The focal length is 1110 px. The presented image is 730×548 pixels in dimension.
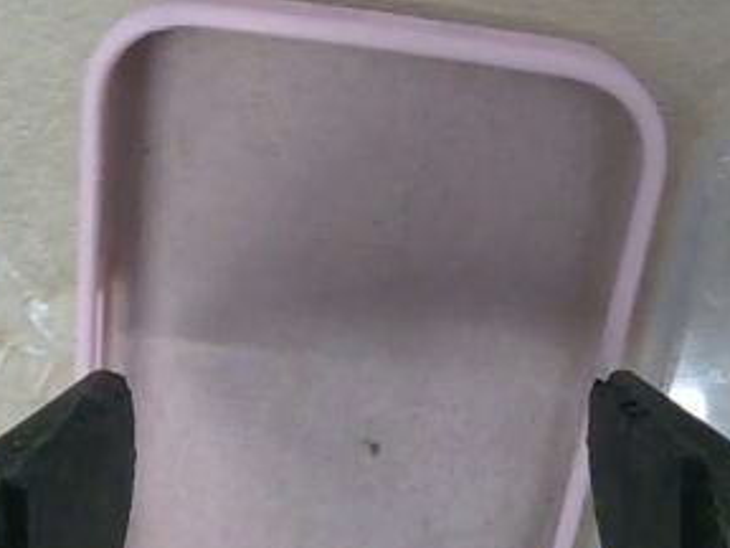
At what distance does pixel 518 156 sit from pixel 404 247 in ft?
0.069

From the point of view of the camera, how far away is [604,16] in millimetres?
144

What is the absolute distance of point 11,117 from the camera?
15.6 cm

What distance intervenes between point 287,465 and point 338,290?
1.27 inches

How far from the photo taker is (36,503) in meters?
0.104

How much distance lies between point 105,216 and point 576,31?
6.9cm

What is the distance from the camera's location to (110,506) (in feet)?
0.438

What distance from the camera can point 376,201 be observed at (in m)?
0.157

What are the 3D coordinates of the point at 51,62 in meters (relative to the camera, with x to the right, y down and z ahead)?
(-0.043, -0.029, 0.152)

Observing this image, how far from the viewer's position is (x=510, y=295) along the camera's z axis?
161 millimetres

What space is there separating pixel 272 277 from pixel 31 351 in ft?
0.133

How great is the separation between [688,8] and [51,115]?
8.8cm

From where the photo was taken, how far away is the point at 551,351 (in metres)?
0.164

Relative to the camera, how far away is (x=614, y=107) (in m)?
0.149

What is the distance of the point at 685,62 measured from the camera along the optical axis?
0.477 ft

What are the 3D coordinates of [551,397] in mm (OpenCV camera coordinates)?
(28, 19, 167)

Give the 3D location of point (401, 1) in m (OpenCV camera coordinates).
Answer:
(0.005, -0.036, 0.145)

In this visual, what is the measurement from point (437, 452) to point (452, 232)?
1.46 inches
